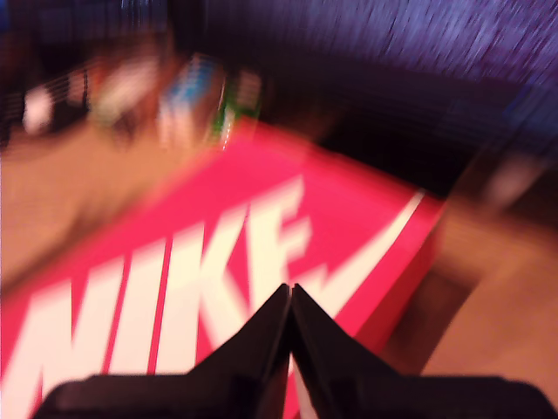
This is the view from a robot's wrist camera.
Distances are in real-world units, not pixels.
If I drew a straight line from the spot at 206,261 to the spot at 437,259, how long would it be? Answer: 24.4 centimeters.
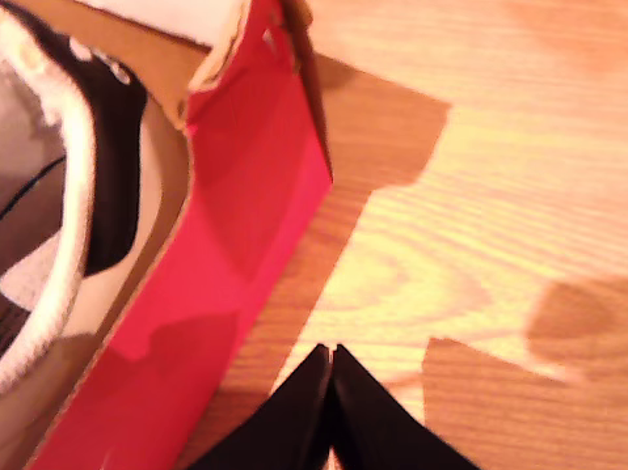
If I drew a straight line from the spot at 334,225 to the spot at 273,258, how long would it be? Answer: 3.5 centimeters.
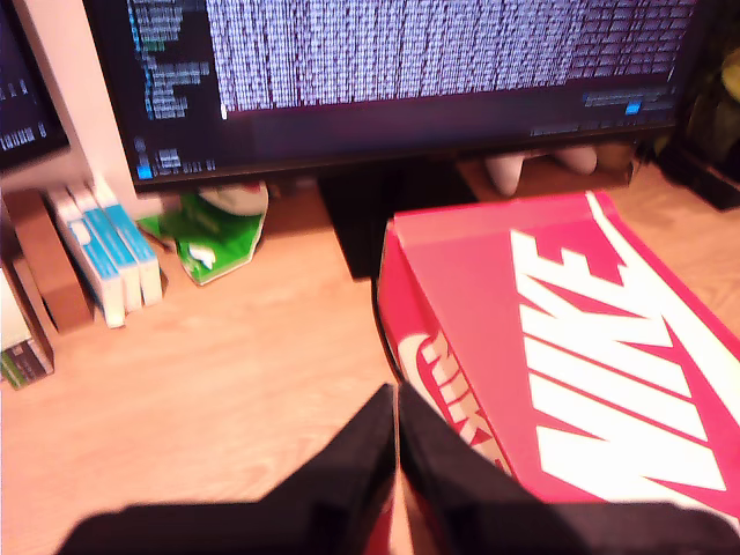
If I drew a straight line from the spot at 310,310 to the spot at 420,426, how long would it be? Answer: 41.5 centimeters.
